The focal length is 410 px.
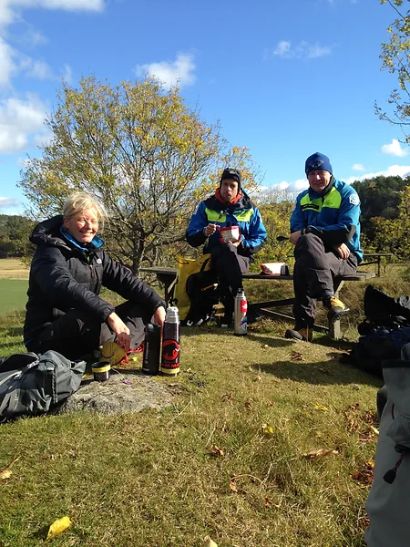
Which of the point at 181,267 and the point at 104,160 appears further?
the point at 104,160

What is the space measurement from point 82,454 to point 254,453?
940mm

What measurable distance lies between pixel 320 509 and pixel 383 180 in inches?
1289

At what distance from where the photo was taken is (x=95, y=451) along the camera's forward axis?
2.25 m

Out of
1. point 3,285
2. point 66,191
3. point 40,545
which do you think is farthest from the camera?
point 3,285

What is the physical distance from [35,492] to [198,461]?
31.7 inches

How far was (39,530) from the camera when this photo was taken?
1743 mm

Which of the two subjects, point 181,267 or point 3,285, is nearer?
point 181,267

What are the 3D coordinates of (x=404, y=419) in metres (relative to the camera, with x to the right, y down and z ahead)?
(0.60, 0.44, 1.25)

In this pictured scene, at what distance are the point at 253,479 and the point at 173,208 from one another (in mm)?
9755

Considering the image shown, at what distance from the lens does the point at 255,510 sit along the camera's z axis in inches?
75.1

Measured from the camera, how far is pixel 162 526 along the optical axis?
1771mm

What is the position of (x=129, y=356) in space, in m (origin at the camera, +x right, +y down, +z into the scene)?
(-0.71, 0.78, 3.91)

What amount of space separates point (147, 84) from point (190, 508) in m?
10.8

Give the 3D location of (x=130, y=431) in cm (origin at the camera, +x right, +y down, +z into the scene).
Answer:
(-44, 94, 245)

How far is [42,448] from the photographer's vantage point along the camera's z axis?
7.55 ft

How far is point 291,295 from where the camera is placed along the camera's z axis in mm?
8820

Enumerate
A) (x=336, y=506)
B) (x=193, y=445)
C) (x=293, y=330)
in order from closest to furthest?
(x=336, y=506) < (x=193, y=445) < (x=293, y=330)

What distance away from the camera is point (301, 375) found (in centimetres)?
370

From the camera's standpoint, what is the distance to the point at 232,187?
5.48 metres

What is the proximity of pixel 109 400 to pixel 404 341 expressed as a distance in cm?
256

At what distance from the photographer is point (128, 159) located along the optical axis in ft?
35.5

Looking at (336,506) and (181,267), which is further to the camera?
(181,267)
